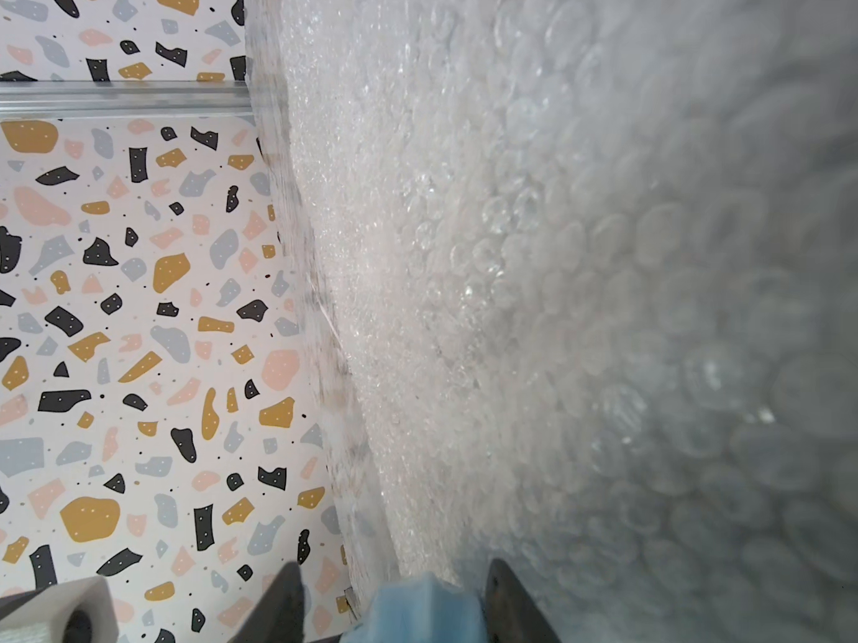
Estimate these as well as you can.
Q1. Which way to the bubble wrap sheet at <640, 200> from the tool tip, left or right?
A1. Should be right.

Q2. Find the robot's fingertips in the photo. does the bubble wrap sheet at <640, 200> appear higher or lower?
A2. The bubble wrap sheet at <640, 200> is higher in the photo.

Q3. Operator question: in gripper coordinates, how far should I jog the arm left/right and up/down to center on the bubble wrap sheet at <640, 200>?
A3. It's 4.4 cm to the right and 7.6 cm up.

